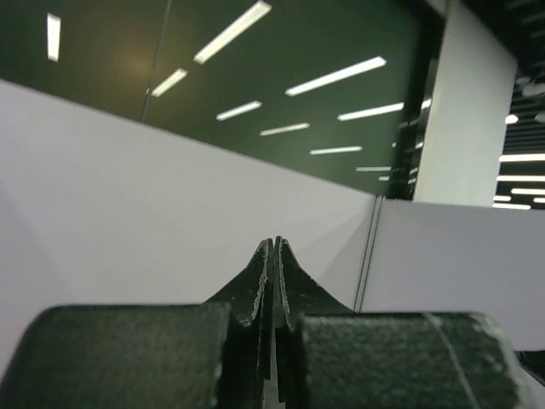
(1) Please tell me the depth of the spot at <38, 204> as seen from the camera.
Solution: 2.2 ft
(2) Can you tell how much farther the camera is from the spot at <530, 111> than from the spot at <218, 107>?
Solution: 3.3 ft
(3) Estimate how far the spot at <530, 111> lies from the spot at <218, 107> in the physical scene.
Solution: 7.6 ft
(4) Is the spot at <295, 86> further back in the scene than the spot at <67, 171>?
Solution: yes
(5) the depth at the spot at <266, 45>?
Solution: 4.8 ft
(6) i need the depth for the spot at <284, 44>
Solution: 5.0 ft
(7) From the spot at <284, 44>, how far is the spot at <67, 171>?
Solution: 3.8 ft
